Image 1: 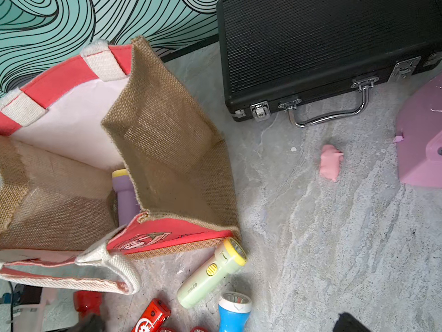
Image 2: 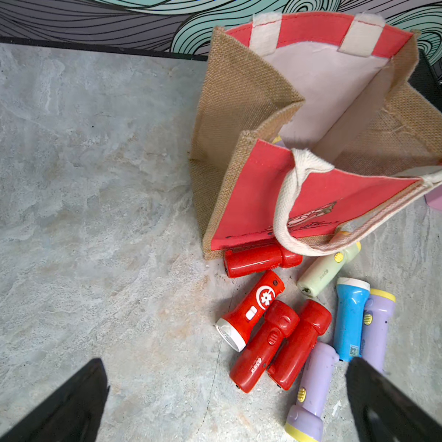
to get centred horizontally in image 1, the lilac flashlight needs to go right.
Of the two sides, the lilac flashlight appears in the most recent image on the right.
